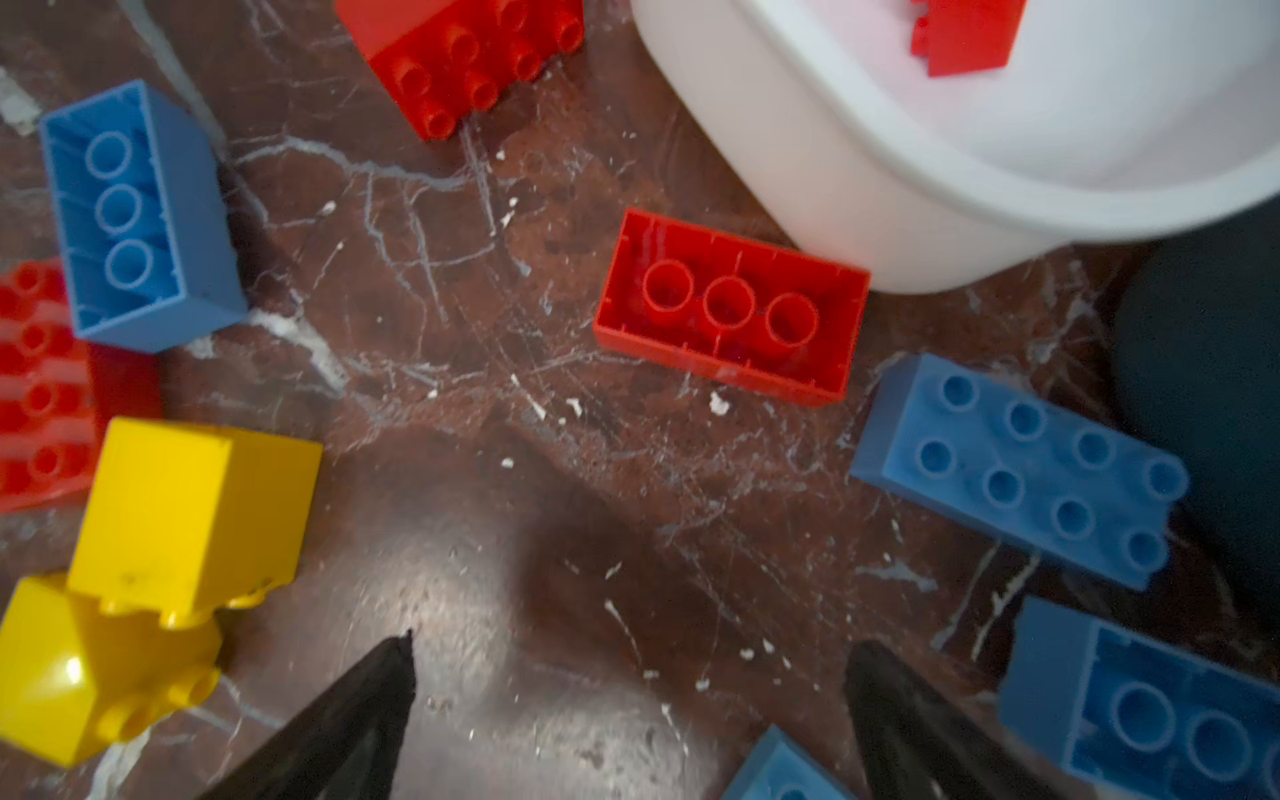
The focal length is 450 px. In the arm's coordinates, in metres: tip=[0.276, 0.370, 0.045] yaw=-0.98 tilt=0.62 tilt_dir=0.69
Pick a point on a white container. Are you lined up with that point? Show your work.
White container: pixel (927, 179)
Where the gripper would land if lowered vertically: (627, 612)
Gap right in the picture ~ 0.052 m
Gap up in the picture ~ 0.079 m
Picture right, in the arm's axes = (cos(yaw), sin(yaw)) = (cos(-0.98), sin(-0.98)) = (0.557, -0.830)
Picture up, in the arm's axes = (-sin(yaw), cos(yaw)) = (0.830, 0.557)
Move = gap right * picture right + gap up * picture up = 0.052 * (0.557, -0.830) + 0.079 * (0.830, 0.557) = (0.095, 0.001) m
Target = tip + move = (0.276, 0.370) + (0.095, 0.001) = (0.371, 0.371) m
Distance to move = sqrt(0.095**2 + 0.001**2) = 0.095 m
Lined up (within 0.02 m)? 0.095 >= 0.02, so no
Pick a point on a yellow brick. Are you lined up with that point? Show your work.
Yellow brick: pixel (193, 529)
Where the gripper would land if lowered vertically: (627, 612)
Gap right in the picture ~ -0.099 m
Gap up in the picture ~ 0.024 m
Picture right, in the arm's axes = (cos(yaw), sin(yaw)) = (cos(-0.98), sin(-0.98)) = (0.557, -0.830)
Picture up, in the arm's axes = (-sin(yaw), cos(yaw)) = (0.830, 0.557)
Move = gap right * picture right + gap up * picture up = -0.099 * (0.557, -0.830) + 0.024 * (0.830, 0.557) = (-0.035, 0.096) m
Target = tip + move = (0.276, 0.370) + (-0.035, 0.096) = (0.241, 0.466) m
Distance to move = sqrt((-0.035)**2 + 0.096**2) = 0.102 m
Lined up (within 0.02 m)? 0.102 >= 0.02, so no
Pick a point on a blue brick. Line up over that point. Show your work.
Blue brick: pixel (144, 237)
Where the gripper would land if lowered vertically: (627, 612)
Gap right in the picture ~ -0.136 m
Gap up in the picture ~ 0.099 m
Picture right, in the arm's axes = (cos(yaw), sin(yaw)) = (cos(-0.98), sin(-0.98)) = (0.557, -0.830)
Picture up, in the arm's axes = (-sin(yaw), cos(yaw)) = (0.830, 0.557)
Move = gap right * picture right + gap up * picture up = -0.136 * (0.557, -0.830) + 0.099 * (0.830, 0.557) = (0.006, 0.168) m
Target = tip + move = (0.276, 0.370) + (0.006, 0.168) = (0.282, 0.538) m
Distance to move = sqrt(0.006**2 + 0.168**2) = 0.168 m
Lined up before the move (within 0.02 m)? 0.168 >= 0.02, so no
